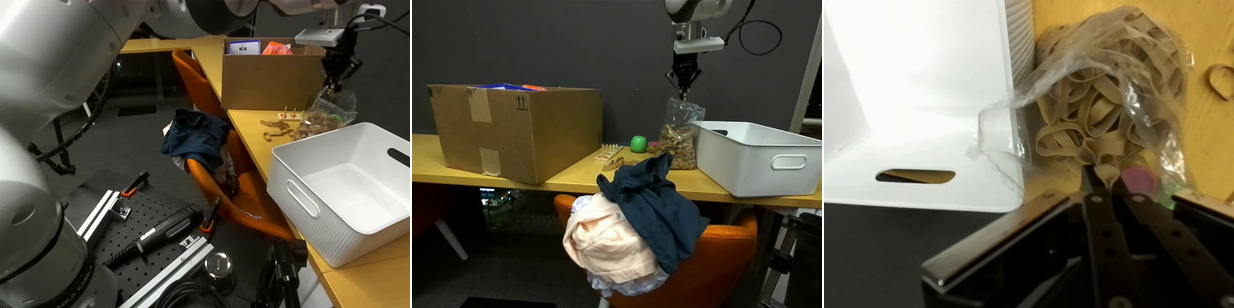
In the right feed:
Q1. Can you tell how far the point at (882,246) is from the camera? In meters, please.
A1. About 0.482 meters

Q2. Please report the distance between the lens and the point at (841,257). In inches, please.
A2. About 18.4 inches

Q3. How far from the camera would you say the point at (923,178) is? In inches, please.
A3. About 15.4 inches

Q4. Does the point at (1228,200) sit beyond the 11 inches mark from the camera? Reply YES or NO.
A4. YES

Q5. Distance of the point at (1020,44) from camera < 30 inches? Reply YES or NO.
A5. YES

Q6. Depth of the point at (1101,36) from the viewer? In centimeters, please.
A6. About 22.0 centimeters

